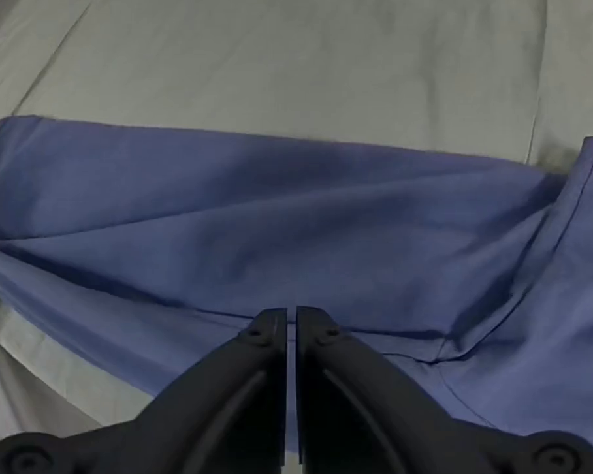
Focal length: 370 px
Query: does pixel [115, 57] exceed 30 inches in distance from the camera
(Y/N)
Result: N
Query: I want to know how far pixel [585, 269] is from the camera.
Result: 14.9 centimetres
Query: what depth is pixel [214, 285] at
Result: 20.5 centimetres
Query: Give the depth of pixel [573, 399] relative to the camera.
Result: 13.9 centimetres
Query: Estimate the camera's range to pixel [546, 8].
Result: 20.8 centimetres
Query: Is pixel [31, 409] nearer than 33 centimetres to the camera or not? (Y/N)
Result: Y
